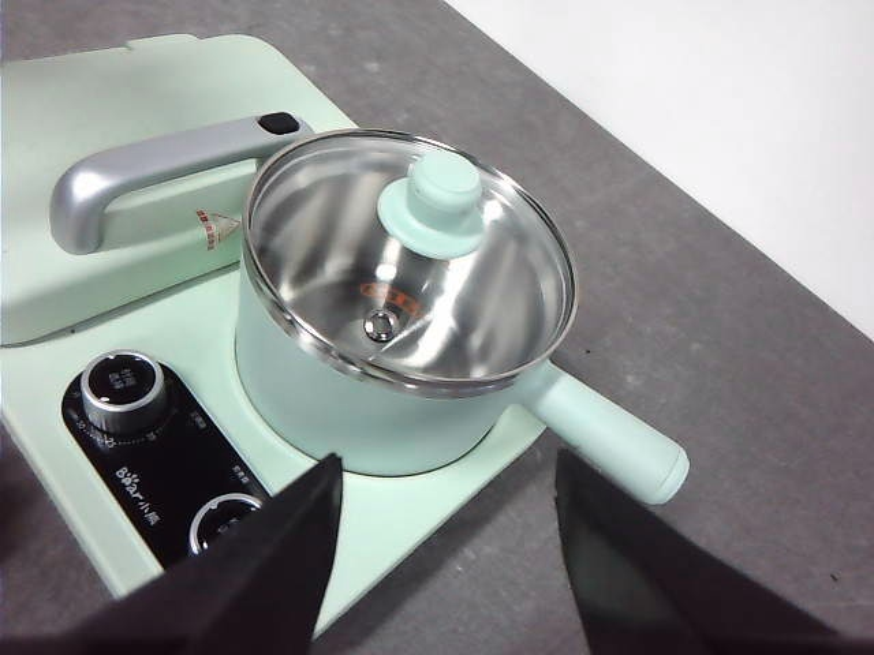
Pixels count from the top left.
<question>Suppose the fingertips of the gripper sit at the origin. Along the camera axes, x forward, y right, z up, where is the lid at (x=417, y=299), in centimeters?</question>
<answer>(19.5, -1.7, 4.3)</answer>
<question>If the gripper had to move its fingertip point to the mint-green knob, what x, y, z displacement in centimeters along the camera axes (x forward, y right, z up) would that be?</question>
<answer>(13.6, -0.9, 7.8)</answer>
